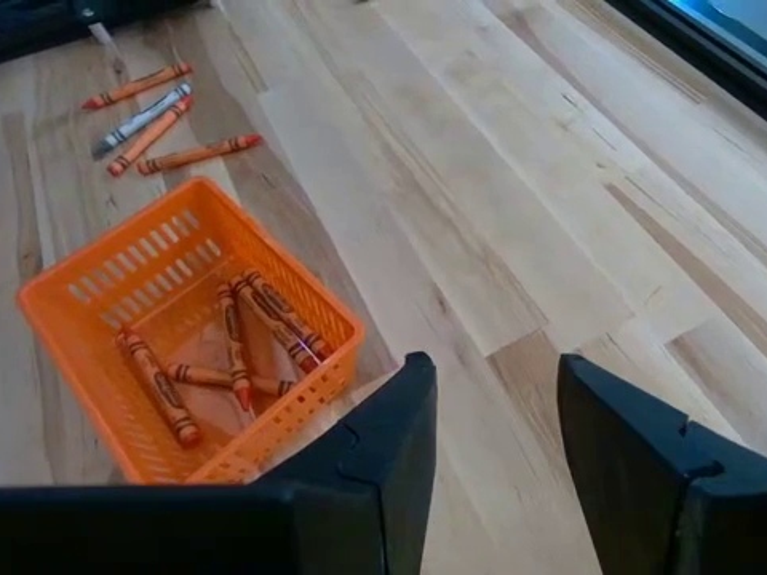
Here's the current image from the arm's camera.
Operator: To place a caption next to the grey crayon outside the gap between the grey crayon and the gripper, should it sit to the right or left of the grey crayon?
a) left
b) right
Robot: a) left
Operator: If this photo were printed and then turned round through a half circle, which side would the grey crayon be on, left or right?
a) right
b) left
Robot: a) right
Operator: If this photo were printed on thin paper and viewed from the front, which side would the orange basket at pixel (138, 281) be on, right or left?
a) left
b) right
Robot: a) left
